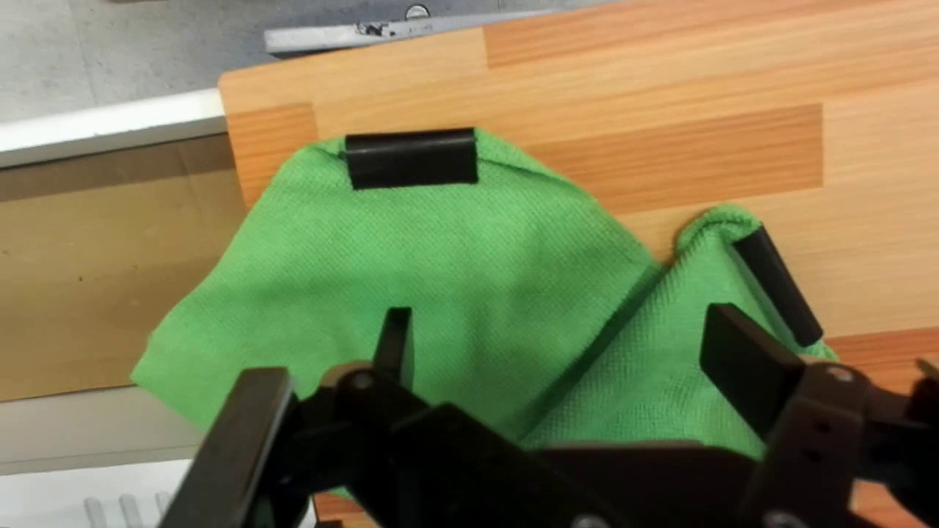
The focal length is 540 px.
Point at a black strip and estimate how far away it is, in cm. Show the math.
Pixel: (412, 158)
Edges: (347, 163), (476, 155)
Apparent size = √((476 - 347)² + (163 - 155)²) = 129 px
True size ≈ 5.1 cm
Distance from the camera = focal length × true size / apparent size = 540 × 5.1 / 129 = 21.3 cm
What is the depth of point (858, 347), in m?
0.219
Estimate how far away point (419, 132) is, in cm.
21.0
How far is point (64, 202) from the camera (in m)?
0.328
